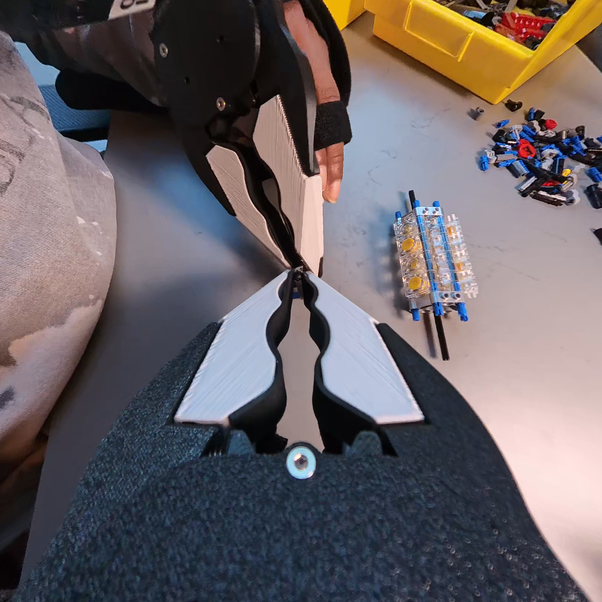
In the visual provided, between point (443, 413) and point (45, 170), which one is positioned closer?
point (443, 413)

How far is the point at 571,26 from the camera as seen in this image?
247mm

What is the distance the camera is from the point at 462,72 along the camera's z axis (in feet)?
0.915

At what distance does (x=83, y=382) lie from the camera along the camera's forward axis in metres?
0.170

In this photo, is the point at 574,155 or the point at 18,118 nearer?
the point at 18,118

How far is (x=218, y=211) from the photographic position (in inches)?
8.79

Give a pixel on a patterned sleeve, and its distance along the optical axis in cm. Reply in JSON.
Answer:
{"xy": [49, 195], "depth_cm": 16.1}

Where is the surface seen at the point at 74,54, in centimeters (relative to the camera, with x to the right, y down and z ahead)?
(-20.3, -22.1, 22.7)

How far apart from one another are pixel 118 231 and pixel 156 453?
0.219 metres

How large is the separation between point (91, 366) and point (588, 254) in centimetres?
40.1

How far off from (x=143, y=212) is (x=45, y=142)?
6.8 cm

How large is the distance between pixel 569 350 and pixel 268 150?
25.0 centimetres

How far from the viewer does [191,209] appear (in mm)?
224

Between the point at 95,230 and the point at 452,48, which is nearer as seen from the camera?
the point at 95,230

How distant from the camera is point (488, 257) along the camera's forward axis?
21.3 cm

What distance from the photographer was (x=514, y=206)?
0.233m

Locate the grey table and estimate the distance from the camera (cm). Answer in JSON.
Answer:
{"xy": [488, 374], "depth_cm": 17.8}

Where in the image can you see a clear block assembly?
(433, 260)

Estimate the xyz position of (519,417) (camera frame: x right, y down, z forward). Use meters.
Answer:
(0.145, 0.077, 0.168)

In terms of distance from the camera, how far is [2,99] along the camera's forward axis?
0.152m
